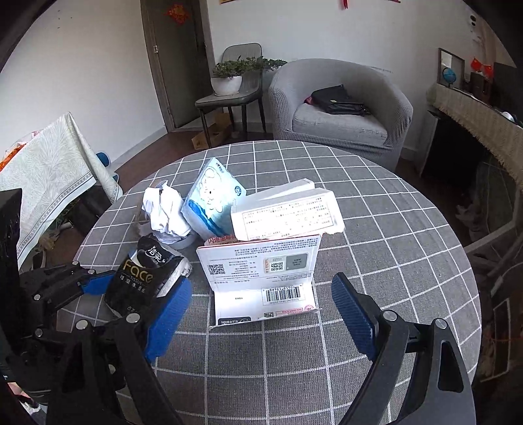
Q1. check: width of the opened white carton < 100 millimetres? Answer yes or no.
A1. Yes.

Q2. the opened white carton vs the grey armchair, which is further away
Tell me briefly.
A2. The grey armchair lies farther out.

Q3. Depth estimate for the potted plant, please. Tell me briefly.
A3. That's 1068 millimetres.

Q4. How far is the opened white carton near (261,271) away from the grey armchair near (340,114)? Tell me briefly.
A4. I'd say 1031 millimetres.

